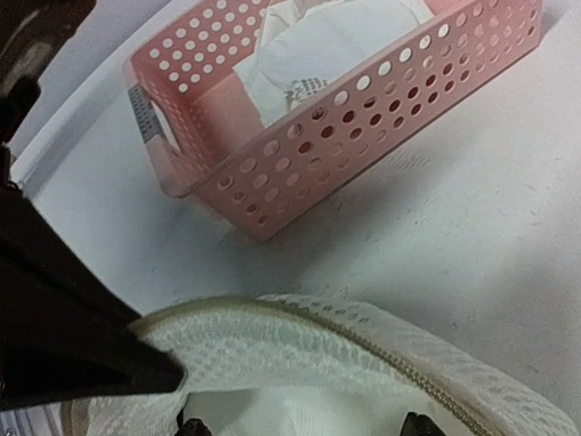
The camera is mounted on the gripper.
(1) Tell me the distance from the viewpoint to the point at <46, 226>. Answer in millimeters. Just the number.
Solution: 108
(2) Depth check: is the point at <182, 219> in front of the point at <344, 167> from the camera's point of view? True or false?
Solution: False.
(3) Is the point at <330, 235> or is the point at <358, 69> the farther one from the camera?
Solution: point at <330, 235>
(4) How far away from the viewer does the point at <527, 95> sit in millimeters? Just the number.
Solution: 231
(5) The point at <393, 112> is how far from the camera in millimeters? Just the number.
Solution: 225
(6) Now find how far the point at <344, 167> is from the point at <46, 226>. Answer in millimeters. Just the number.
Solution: 176
